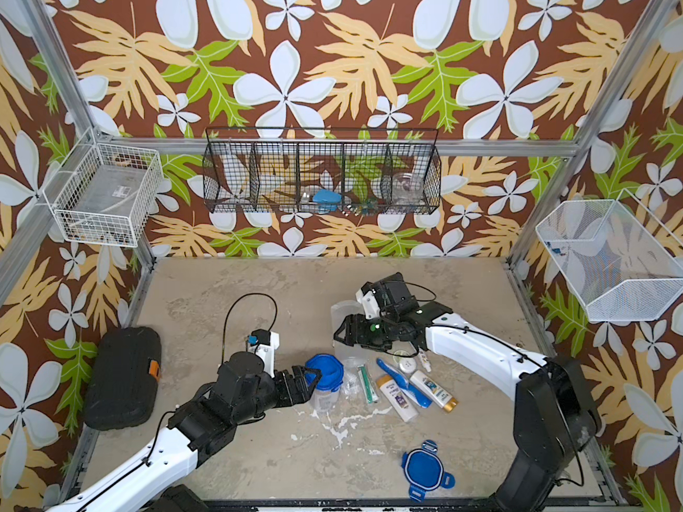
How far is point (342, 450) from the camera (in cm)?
86.1
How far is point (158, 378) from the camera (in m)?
0.95
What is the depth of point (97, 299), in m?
0.99
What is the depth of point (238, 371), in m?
0.58
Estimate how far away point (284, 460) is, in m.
0.85
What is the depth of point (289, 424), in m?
0.90
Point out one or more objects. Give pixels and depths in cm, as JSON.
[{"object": "white wire basket", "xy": [105, 194], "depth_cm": 86.8}, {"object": "blue item in basket", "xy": [326, 199], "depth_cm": 96.1}, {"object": "black wire basket back", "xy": [299, 171], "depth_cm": 98.8}, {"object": "black tool case", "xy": [123, 377], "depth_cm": 90.2}]
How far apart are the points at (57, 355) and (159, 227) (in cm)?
50.3
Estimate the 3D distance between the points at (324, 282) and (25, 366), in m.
0.76
